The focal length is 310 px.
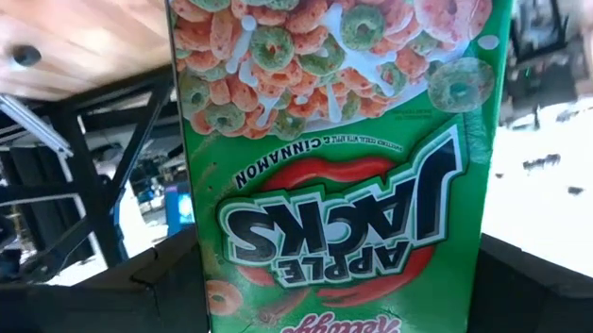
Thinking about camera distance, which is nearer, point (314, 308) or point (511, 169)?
point (314, 308)

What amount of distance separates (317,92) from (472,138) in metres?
0.04

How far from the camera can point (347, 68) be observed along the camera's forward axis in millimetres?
66

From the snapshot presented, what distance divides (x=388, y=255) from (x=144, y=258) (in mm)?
57

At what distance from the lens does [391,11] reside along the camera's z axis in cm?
6.3

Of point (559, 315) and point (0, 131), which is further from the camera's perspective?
point (0, 131)

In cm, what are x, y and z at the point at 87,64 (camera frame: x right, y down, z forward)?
(-32.4, -15.8, 47.4)

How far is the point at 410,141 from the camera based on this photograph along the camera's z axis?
6.8 cm

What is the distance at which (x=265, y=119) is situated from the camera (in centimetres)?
6.9

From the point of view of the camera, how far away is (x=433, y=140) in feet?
0.22

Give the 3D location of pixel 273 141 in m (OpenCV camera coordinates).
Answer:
(-0.005, -0.006, 0.070)

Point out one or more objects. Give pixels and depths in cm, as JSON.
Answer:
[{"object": "box", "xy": [339, 166], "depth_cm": 7.0}]

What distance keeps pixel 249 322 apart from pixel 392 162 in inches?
2.18

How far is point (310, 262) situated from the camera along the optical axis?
0.248ft

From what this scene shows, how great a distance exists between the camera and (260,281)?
0.08 metres

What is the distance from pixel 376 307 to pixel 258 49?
2.72 inches

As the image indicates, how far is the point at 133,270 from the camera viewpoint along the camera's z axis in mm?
64

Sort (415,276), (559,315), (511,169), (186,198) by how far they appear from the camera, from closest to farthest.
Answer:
1. (559,315)
2. (415,276)
3. (186,198)
4. (511,169)
